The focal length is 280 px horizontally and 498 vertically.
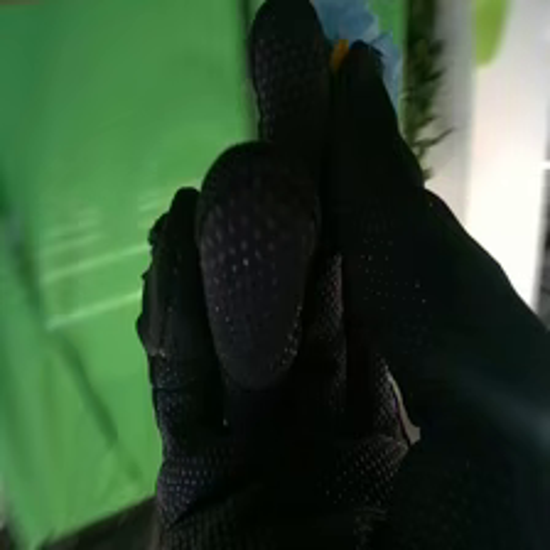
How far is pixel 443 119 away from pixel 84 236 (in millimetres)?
2755

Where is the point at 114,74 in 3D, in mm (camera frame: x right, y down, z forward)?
(-609, -416, 1025)

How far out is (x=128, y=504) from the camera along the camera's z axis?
4.433 feet

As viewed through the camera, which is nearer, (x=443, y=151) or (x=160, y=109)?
(x=160, y=109)

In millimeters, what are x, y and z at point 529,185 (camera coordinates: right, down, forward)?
(2269, -446, 2480)

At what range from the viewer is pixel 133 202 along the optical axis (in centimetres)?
112.2

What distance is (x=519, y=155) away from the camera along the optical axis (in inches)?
94.32

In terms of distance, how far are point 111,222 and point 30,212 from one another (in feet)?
0.887

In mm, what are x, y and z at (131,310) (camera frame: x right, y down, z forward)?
(-636, 92, 1200)

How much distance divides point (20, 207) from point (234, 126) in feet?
2.666

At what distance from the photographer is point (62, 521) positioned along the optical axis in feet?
4.149

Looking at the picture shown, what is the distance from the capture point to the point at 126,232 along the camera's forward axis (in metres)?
1.136

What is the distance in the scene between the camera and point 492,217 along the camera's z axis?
8.128 ft

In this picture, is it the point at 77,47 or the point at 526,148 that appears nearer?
the point at 77,47

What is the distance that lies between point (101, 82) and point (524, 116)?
305.7cm

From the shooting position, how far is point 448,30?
2.307 m

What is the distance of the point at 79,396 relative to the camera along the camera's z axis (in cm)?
119.7

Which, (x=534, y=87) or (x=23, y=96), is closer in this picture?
(x=23, y=96)

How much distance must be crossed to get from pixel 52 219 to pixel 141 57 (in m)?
0.489

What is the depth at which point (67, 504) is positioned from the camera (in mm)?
1258

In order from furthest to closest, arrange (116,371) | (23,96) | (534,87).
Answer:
(534,87)
(116,371)
(23,96)

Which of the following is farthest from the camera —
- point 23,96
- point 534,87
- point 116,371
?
point 534,87

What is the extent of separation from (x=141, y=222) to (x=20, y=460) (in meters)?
0.768
